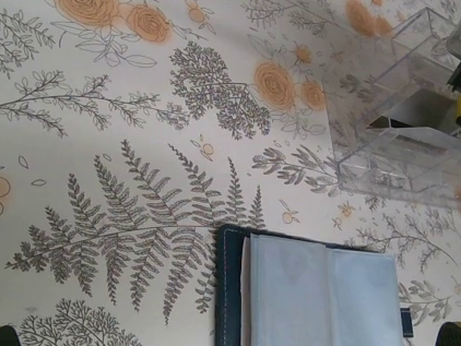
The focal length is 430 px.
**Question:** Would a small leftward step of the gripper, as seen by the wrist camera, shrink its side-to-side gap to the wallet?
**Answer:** no

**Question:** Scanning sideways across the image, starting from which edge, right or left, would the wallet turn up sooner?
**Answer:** right

